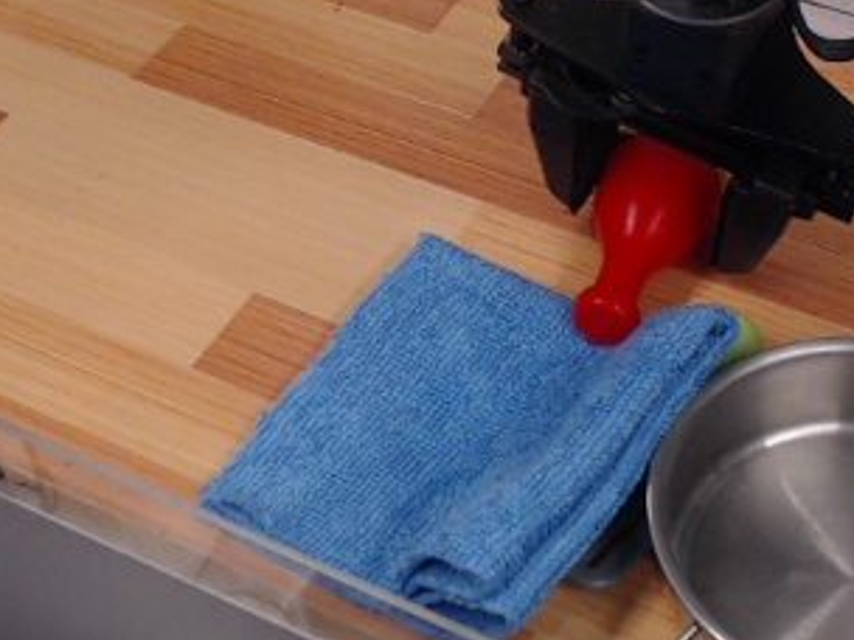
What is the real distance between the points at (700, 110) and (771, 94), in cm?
1.8
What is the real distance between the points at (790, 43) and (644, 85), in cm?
3.9
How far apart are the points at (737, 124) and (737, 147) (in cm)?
1.9
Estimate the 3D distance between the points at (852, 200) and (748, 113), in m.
0.036
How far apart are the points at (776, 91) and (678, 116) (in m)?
0.025
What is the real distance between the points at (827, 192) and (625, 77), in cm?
5.9
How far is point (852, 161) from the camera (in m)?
0.408
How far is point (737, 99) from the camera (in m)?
0.415
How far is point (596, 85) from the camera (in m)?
0.440
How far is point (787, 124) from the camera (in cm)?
41.2
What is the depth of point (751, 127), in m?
0.411
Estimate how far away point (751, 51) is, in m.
0.408
